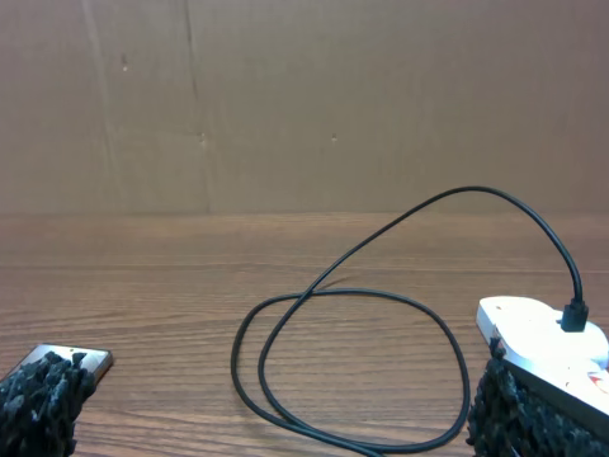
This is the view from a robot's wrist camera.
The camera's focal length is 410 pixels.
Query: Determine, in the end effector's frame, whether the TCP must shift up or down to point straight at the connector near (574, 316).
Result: down
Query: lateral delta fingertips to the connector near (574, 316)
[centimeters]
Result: 19.8 right
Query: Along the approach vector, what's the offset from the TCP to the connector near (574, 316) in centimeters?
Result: 15.7
